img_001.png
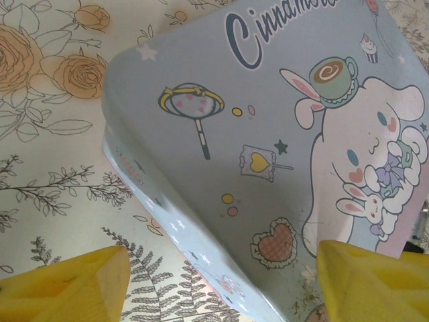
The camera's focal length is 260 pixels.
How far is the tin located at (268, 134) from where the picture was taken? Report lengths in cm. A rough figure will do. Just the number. 9
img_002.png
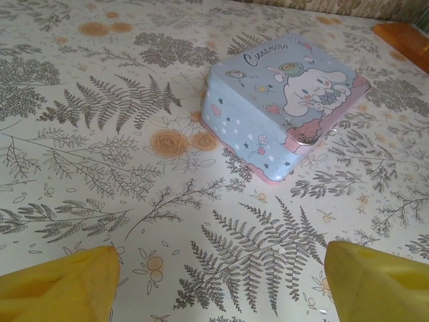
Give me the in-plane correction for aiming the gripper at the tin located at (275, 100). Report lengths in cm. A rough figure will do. 5 to the right and 1 up
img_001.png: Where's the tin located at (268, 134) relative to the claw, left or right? right
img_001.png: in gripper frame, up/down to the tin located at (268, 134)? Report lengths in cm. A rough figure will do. 4 up
